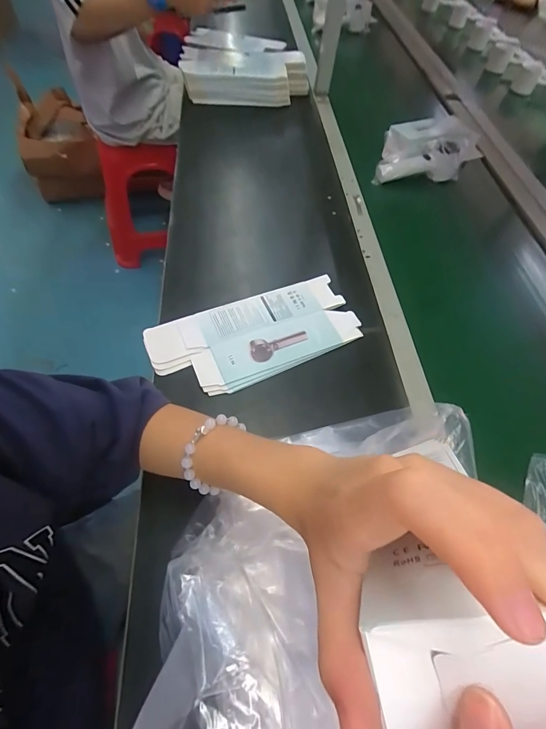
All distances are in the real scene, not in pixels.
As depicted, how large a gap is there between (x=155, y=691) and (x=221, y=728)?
57 millimetres

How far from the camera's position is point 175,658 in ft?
0.923

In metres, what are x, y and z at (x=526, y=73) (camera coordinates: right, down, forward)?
(0.642, -0.736, 0.932)

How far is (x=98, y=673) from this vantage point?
0.409m

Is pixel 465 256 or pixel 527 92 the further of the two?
pixel 527 92

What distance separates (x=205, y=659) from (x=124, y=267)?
4.382 ft

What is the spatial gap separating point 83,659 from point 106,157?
1.238 m

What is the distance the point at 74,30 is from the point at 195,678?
3.408 feet

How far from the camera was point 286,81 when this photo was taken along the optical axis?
0.770m

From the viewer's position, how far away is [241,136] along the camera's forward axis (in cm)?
77.8

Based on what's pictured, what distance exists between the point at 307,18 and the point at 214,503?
1.526 m

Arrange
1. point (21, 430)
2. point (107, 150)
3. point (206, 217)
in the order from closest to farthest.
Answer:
point (21, 430), point (206, 217), point (107, 150)

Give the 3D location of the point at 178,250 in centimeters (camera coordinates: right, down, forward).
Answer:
(-14.5, -17.4, 56.1)

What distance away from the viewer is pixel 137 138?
3.483 ft

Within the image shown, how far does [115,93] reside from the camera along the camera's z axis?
0.900 m

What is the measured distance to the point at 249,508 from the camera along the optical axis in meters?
0.352

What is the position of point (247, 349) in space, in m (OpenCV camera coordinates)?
(-0.032, -0.019, 0.467)

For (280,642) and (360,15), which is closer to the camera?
(280,642)

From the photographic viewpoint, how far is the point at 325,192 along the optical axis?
2.081 feet

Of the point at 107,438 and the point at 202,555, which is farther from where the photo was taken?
the point at 202,555

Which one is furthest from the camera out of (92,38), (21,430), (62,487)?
(92,38)

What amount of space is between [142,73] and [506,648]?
4.352 ft

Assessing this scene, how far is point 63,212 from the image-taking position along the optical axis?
1479 millimetres
